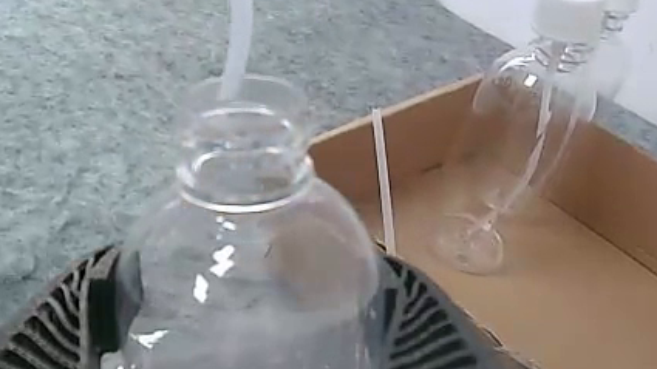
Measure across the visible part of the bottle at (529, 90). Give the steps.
Physical size ≈ 4.1 cm
Edge pixels: (489, 69), (587, 121)
Size in the image = √((587 - 489)² + (121 - 69)²) = 111 px
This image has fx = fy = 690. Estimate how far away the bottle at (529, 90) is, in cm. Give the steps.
Distance from the camera = focal length · physical size / size in the image = 690 · 4.1 / 111 = 25.5 cm
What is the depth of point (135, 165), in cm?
31.7
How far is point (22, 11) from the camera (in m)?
0.408
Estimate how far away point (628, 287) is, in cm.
31.3
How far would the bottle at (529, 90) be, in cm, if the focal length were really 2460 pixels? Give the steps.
Distance from the camera = focal length · physical size / size in the image = 2460 · 4.1 / 111 = 90.9 cm
